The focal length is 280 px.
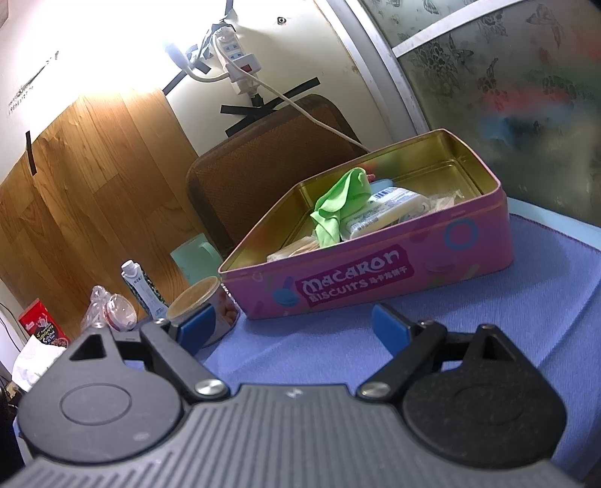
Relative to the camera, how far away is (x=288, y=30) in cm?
50.1

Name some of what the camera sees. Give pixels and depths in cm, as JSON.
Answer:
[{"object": "pink tin", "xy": [376, 278], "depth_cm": 22.7}, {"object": "green cloth", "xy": [338, 203], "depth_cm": 28.6}]

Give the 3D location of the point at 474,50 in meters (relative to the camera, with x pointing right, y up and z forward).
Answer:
(0.278, 0.285, 0.281)

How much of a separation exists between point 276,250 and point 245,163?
214mm

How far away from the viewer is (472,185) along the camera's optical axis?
0.305 metres

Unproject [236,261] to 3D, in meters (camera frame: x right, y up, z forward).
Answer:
(-0.067, -0.027, 0.338)

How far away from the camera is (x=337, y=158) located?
1.853 feet

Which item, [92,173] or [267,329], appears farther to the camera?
[92,173]

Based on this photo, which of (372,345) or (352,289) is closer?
(372,345)

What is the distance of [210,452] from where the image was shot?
35 millimetres

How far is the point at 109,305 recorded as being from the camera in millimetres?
502

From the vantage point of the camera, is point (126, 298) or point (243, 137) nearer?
point (243, 137)

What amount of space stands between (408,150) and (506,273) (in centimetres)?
31.9

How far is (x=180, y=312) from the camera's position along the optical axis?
0.311 meters

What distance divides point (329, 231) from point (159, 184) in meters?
0.434

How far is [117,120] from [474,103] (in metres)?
0.701

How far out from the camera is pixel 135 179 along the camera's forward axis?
0.531 m

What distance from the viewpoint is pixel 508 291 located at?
16.1cm
